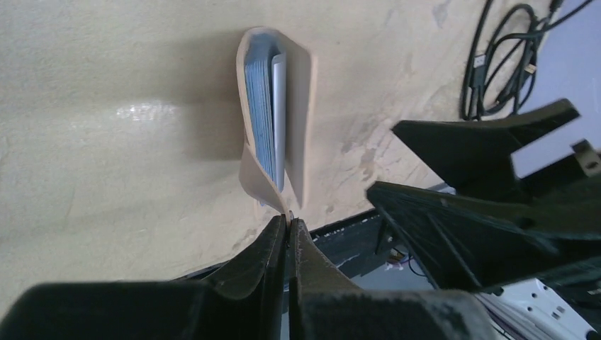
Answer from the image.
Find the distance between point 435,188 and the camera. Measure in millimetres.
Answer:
The estimated depth of point 435,188 from the camera is 537mm.
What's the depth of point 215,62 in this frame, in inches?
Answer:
The range from the camera to point 215,62 is 7.8in.
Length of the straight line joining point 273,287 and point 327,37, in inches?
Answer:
The segment joining point 273,287 and point 327,37 has a length of 8.3in.
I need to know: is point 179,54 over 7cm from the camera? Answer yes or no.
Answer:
yes
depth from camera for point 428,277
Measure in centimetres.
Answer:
The distance between the lens and point 428,277 is 18.2cm.
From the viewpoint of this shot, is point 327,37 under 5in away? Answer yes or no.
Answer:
no
